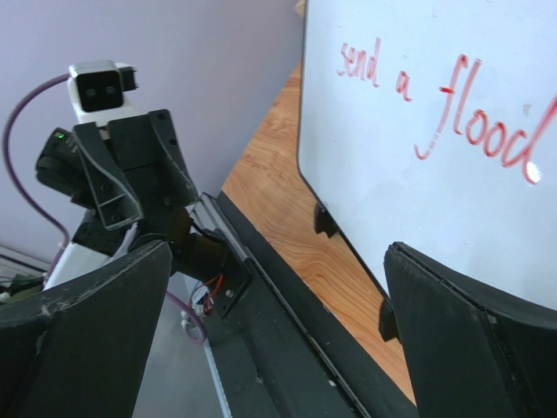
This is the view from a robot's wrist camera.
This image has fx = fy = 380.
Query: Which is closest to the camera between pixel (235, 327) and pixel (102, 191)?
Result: Pixel (102, 191) is nearer the lens.
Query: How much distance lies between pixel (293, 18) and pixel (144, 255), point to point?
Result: approx 81.2 centimeters
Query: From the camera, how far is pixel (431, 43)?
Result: Its depth is about 20.2 centimeters.
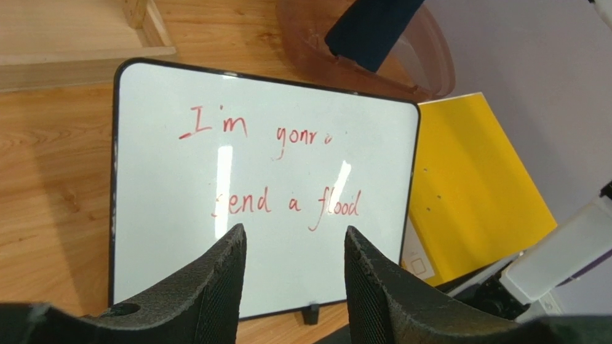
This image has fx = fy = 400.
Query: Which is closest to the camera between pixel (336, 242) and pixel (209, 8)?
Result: Pixel (336, 242) is nearer the lens.
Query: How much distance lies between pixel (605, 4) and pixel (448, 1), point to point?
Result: approx 55.3 centimeters
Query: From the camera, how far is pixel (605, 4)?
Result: Its depth is about 42.0 centimeters.
